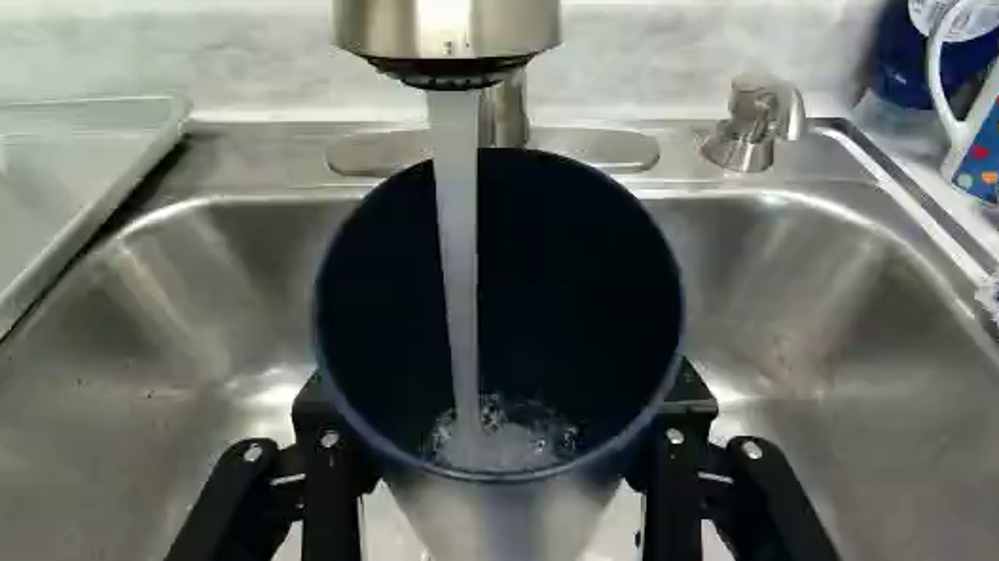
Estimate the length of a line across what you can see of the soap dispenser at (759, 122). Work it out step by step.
True size ≈ 6.4 cm
Endpoints: (737, 171), (780, 80)
Apparent size = √((780 − 737)² + (171 − 80)²) = 101 px
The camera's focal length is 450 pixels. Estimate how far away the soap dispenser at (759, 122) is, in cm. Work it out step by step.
Distance from the camera = focal length × true size / apparent size = 450 × 6.4 / 101 = 28.5 cm
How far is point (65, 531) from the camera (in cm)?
24.4
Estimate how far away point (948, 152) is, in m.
0.320
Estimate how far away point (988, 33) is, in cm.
26.7
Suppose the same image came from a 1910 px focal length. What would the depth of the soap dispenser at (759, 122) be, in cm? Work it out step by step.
Distance from the camera = focal length × true size / apparent size = 1910 × 6.4 / 101 = 121.0 cm
